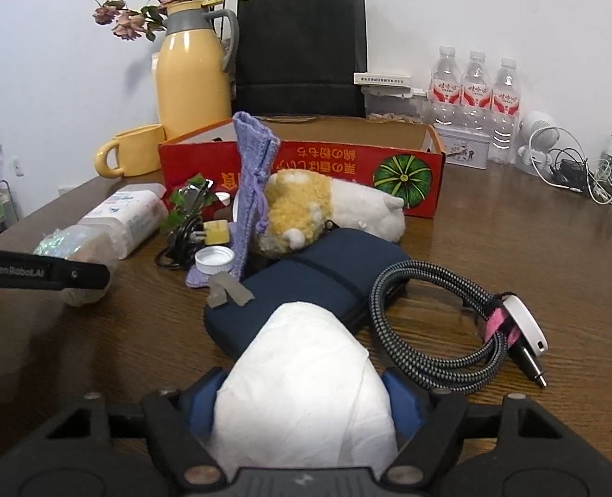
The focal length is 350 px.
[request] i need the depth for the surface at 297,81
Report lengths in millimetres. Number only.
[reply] 621
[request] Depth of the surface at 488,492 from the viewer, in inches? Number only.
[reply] 1.6
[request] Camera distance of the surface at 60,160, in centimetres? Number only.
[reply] 109.4
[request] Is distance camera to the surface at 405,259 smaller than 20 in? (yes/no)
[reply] yes
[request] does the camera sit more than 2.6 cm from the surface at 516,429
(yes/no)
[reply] yes
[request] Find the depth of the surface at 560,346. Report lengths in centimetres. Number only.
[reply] 17.9
